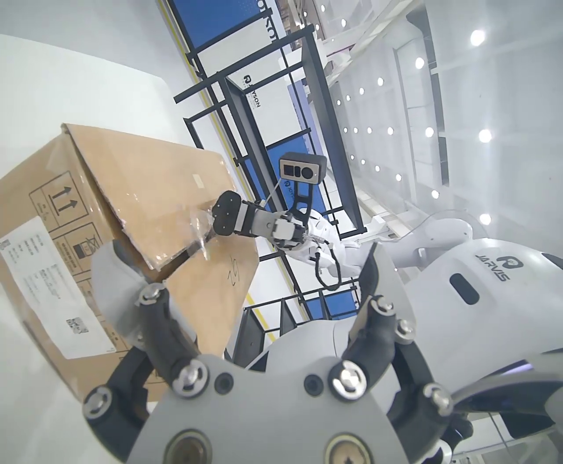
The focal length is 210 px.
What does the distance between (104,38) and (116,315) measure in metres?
1.973

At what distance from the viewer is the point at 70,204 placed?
14.9 centimetres

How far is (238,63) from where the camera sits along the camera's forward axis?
2.358ft

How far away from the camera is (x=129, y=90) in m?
0.443

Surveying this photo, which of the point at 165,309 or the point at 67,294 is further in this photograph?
the point at 67,294

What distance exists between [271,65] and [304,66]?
2163 millimetres

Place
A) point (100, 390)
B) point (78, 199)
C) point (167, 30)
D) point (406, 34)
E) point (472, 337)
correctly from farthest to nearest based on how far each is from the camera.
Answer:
point (406, 34) → point (167, 30) → point (472, 337) → point (78, 199) → point (100, 390)

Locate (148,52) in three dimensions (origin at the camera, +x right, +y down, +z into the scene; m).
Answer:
(-1.013, -1.546, 1.659)

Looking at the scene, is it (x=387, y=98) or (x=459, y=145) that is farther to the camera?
(x=387, y=98)

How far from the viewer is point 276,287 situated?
3032mm

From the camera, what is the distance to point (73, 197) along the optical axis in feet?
0.484

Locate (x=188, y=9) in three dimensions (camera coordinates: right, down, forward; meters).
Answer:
(-0.935, -2.627, 2.232)

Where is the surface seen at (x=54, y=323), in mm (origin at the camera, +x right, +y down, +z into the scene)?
(-202, 83, 182)

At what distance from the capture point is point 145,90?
503 millimetres

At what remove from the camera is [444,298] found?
35.6cm

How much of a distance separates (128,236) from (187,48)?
10.876ft

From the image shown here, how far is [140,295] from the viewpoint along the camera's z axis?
0.077 m

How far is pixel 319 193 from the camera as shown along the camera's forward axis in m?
3.173

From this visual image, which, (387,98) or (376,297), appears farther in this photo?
(387,98)

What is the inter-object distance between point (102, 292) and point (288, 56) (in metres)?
3.518

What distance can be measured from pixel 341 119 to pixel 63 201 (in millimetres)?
7525

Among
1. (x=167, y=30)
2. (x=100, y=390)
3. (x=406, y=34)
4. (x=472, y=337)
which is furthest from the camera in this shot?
(x=406, y=34)

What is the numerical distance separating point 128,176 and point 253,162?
0.744 m
